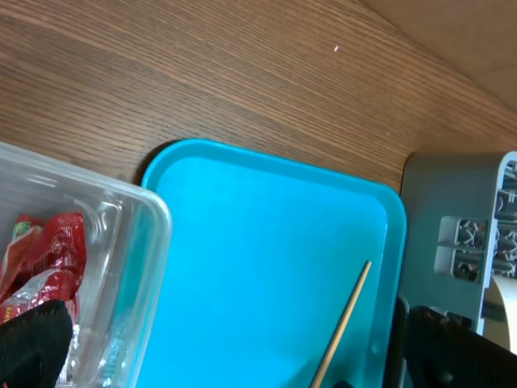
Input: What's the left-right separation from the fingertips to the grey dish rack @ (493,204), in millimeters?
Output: right 244
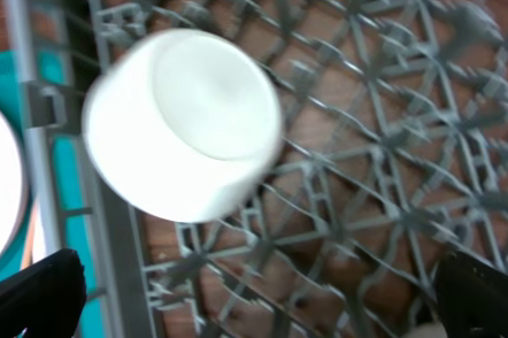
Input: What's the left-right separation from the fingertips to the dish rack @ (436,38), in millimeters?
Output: right 132
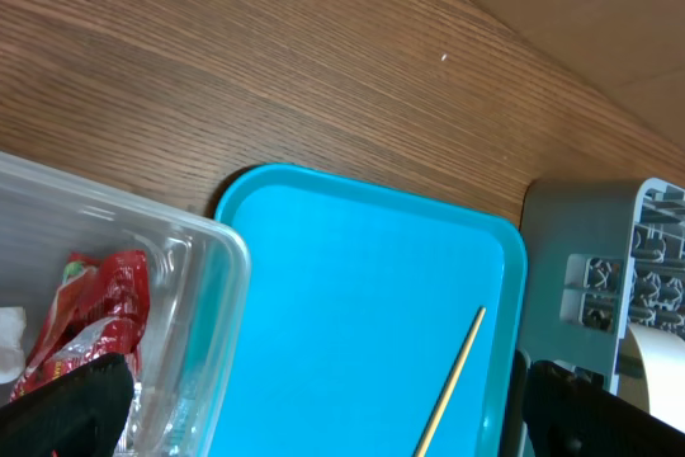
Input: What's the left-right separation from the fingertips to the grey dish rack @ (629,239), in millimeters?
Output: right 244
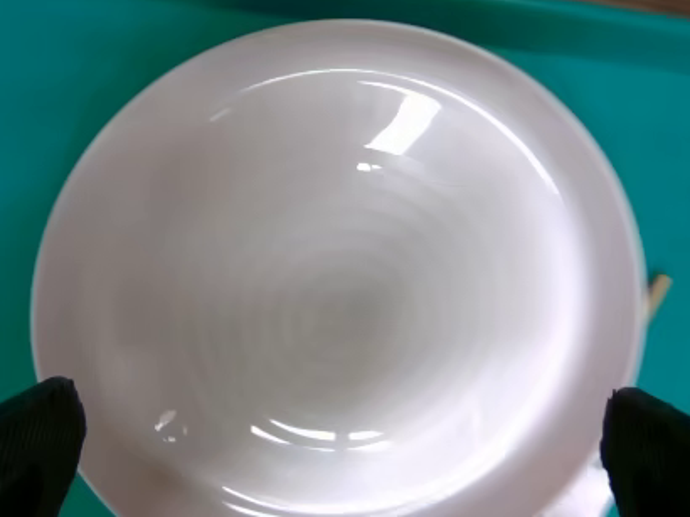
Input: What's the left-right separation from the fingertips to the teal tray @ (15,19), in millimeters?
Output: left 97
